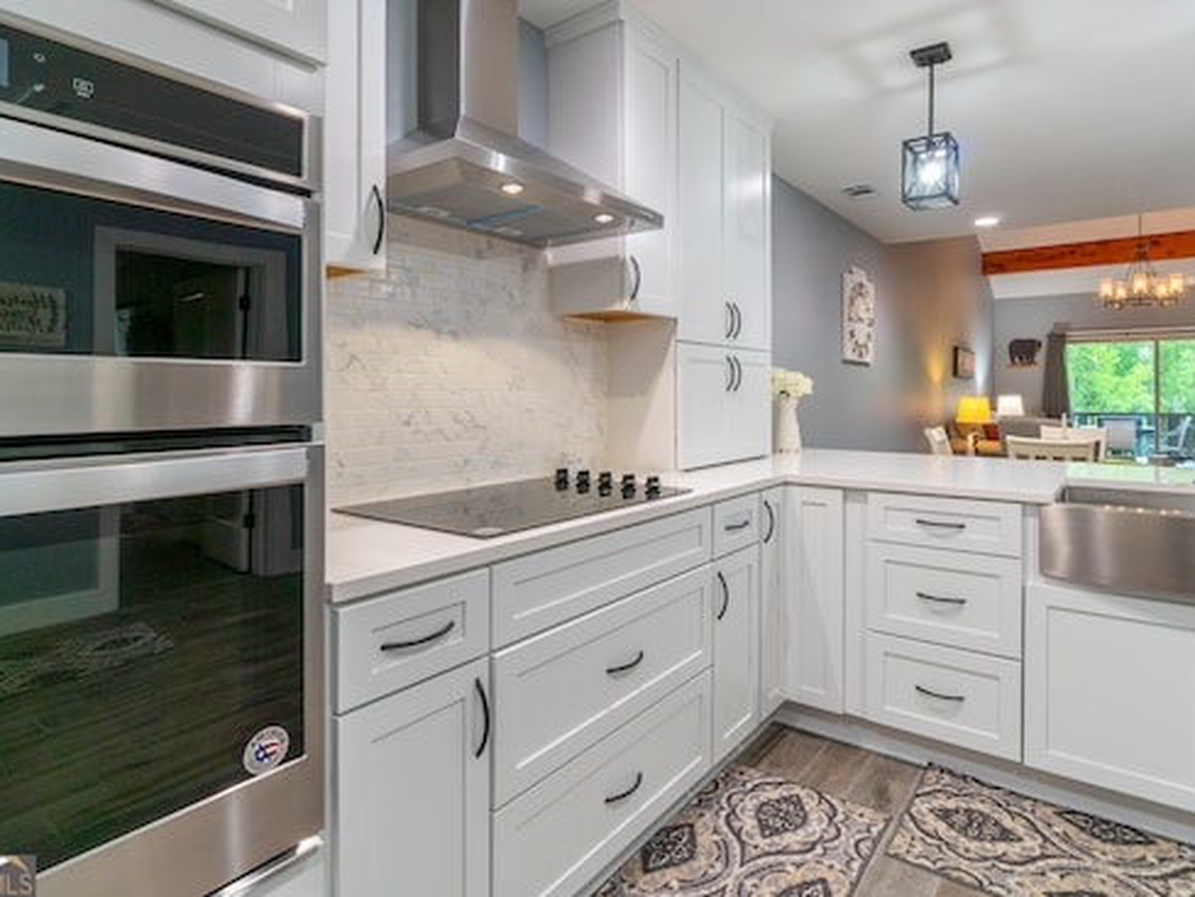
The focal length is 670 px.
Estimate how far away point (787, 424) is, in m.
3.320
